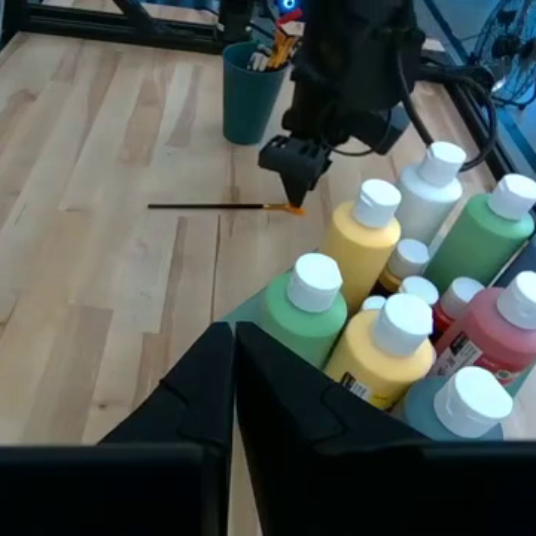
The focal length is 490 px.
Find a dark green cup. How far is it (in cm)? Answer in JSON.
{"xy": [250, 88], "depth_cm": 56.3}
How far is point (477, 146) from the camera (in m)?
0.68
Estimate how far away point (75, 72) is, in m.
0.72
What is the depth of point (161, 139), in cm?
62.4
